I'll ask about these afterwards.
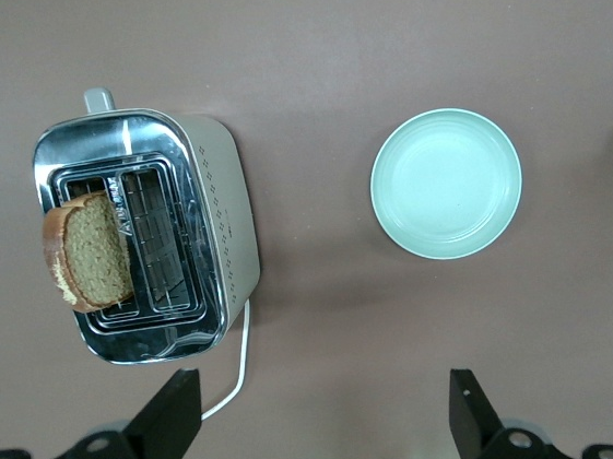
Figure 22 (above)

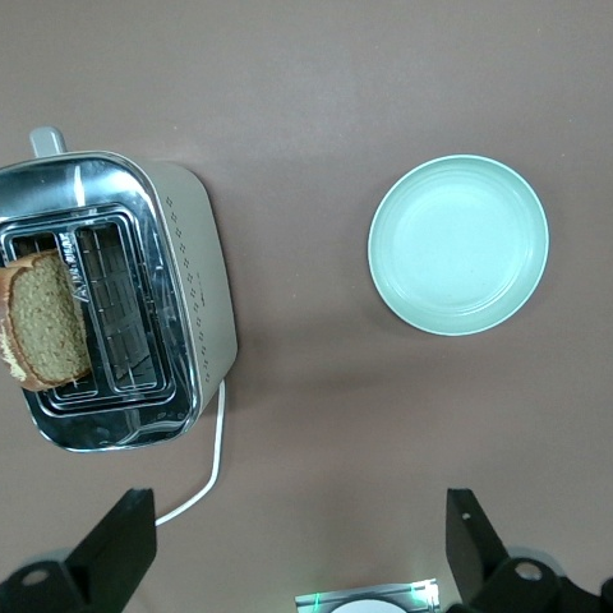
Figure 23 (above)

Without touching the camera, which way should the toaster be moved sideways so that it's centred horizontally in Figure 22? right
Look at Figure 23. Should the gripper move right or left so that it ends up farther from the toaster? right
